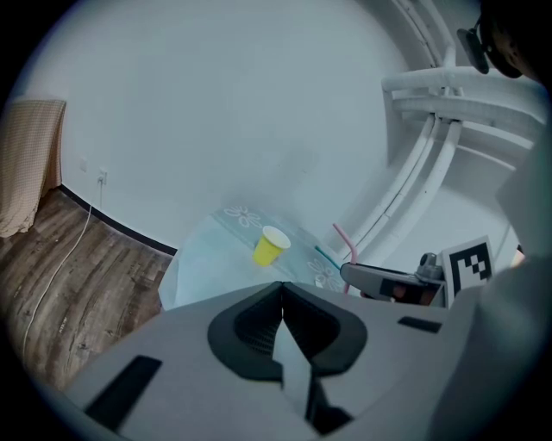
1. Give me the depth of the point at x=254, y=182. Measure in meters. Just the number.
0.731
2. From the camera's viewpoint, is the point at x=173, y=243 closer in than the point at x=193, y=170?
no
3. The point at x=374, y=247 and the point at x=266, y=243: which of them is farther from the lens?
point at x=374, y=247
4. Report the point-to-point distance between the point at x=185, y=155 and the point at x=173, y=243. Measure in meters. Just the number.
0.609
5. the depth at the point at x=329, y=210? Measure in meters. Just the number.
0.958
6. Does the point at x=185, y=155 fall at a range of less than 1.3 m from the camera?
yes
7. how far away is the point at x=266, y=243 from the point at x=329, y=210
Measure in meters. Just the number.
0.817
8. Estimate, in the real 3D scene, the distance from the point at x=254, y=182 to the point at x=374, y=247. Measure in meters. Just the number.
0.789
